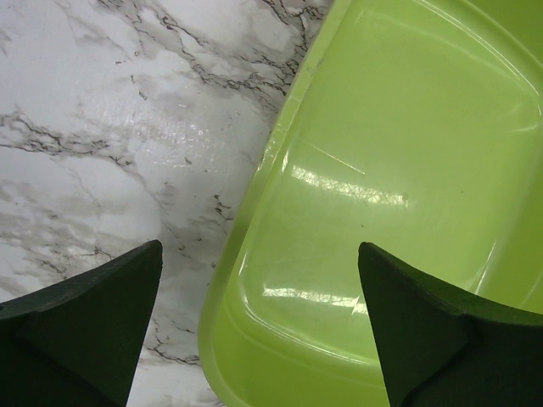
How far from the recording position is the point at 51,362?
7.5 centimetres

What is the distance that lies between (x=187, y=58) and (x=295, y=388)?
25.0cm

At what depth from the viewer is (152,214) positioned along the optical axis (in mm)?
241

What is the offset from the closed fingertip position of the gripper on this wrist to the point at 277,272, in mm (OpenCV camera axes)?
(9, 34, 121)

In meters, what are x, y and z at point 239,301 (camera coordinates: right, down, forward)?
(-0.027, 0.074, 0.263)

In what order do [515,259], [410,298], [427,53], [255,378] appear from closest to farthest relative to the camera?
[410,298] → [255,378] → [427,53] → [515,259]

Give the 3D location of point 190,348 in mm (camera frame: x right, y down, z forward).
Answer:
(-66, 110, 259)

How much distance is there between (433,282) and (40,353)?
101 mm

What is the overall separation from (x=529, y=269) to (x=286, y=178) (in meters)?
0.247

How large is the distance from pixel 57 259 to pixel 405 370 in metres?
0.232

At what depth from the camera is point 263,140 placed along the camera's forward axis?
0.255 m

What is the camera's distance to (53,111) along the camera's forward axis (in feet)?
0.718

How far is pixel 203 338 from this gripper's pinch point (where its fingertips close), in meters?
0.068

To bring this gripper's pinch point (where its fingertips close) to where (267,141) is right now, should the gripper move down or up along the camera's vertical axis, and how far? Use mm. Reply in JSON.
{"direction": "up", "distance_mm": 69}

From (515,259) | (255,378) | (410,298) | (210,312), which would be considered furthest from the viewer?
(515,259)

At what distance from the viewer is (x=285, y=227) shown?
0.267 m

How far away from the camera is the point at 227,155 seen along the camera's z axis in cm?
25.0

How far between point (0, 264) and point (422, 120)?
1.115ft

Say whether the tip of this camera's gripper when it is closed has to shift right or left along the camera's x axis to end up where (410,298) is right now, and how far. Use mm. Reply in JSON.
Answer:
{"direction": "right", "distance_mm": 45}

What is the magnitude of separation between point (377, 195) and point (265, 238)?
103 mm

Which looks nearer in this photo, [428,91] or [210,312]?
[210,312]

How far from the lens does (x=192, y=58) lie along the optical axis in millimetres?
237

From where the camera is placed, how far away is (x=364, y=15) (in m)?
0.264

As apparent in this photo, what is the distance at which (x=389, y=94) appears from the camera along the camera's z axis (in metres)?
0.277

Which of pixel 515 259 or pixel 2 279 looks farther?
pixel 515 259

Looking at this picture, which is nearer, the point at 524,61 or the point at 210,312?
the point at 210,312

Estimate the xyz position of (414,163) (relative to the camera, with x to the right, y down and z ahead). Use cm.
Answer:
(12.3, -3.9, 29.0)
